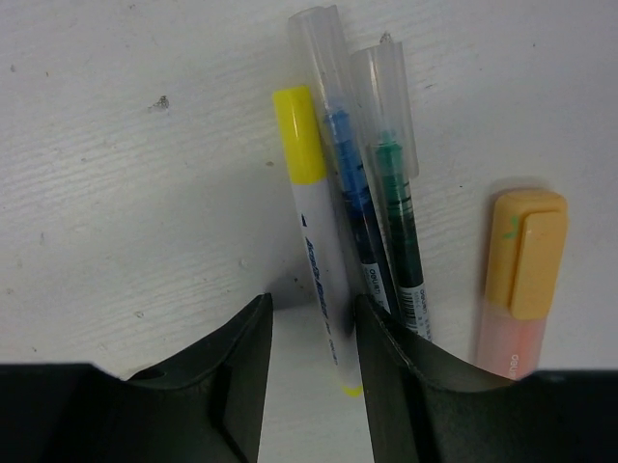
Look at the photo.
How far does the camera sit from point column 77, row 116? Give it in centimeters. Somewhere near 12.7 centimeters.
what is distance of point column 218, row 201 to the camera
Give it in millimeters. Estimated at 138 millimeters.
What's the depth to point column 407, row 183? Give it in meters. The camera is 0.132 meters from point column 407, row 183.
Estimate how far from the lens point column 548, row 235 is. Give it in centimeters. I'd estimate 12.9 centimeters.
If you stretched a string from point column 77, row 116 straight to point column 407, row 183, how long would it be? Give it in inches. Somewhere around 4.5 inches.
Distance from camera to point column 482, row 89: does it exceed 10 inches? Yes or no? No.
